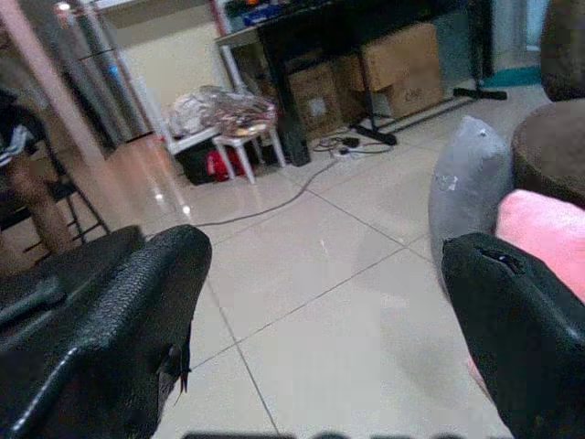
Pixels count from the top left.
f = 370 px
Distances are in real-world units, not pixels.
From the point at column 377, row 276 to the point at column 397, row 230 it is 225 mm.
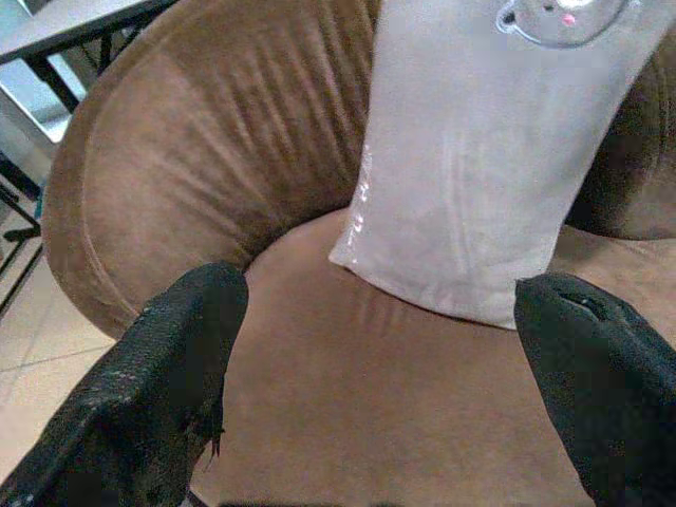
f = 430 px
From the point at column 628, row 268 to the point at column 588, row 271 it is 51 mm.
